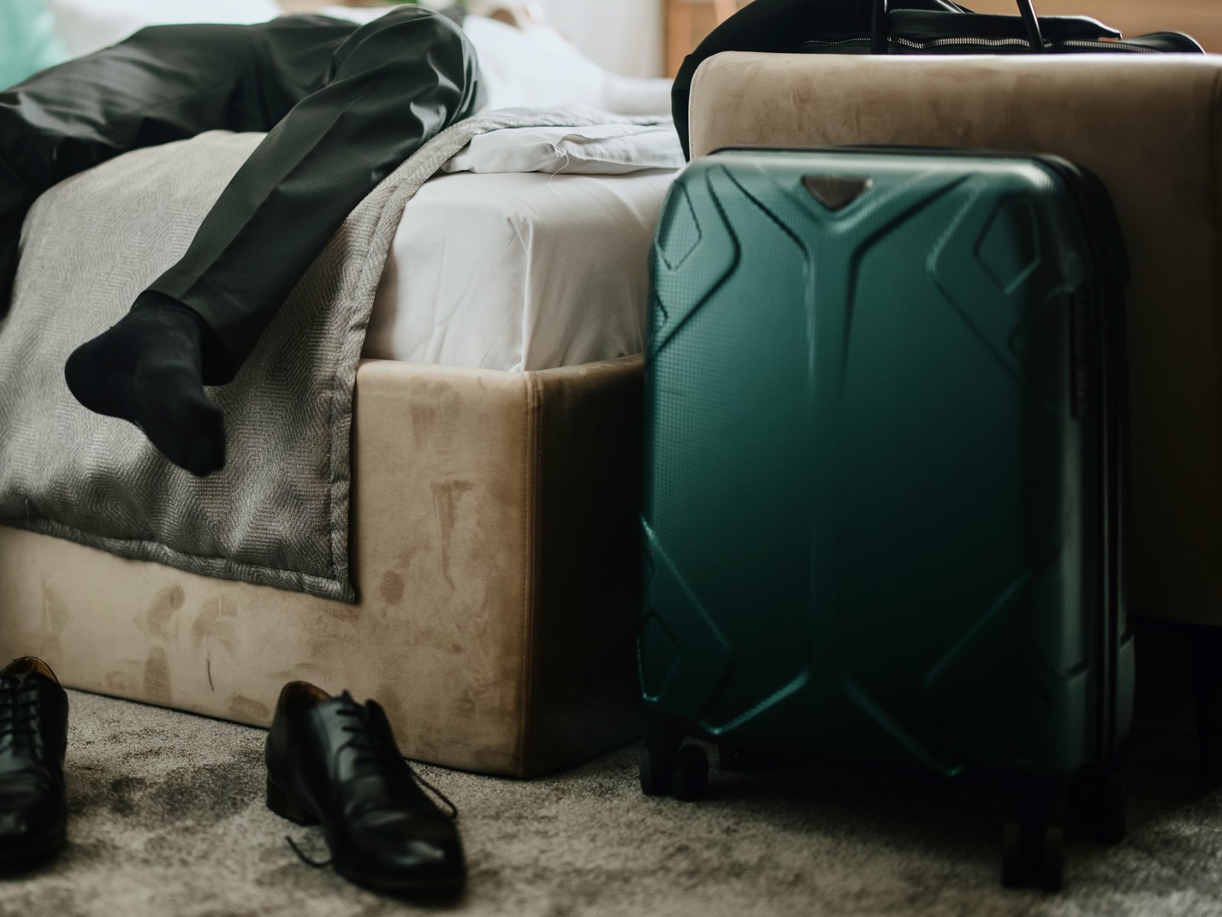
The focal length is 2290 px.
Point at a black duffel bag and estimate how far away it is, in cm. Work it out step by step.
Pixel: (905, 21)
Opposite edges: (688, 56), (1196, 41)
Apparent span = sqrt((1196 - 688)**2 + (56 - 41)**2) = 508 px
Real span ~ 52.8 cm
Depth = focal length * real span / apparent span = 2290 * 52.8 / 508 = 238.0 cm
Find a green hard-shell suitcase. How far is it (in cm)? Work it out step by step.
Pixel: (891, 479)
Opposite edges: (851, 150), (1009, 879)
Apparent span = sqrt((1009 - 851)**2 + (879 - 150)**2) = 746 px
Real span ~ 67.4 cm
Depth = focal length * real span / apparent span = 2290 * 67.4 / 746 = 206.9 cm
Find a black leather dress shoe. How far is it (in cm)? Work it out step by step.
Pixel: (358, 794)
Opposite edges: (279, 700), (443, 893)
Apparent span = sqrt((443 - 279)**2 + (893 - 700)**2) = 253 px
Real span ~ 23.2 cm
Depth = focal length * real span / apparent span = 2290 * 23.2 / 253 = 210.0 cm
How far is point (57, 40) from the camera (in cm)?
381.3
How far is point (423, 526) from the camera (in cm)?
229.6
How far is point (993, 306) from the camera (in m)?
2.012
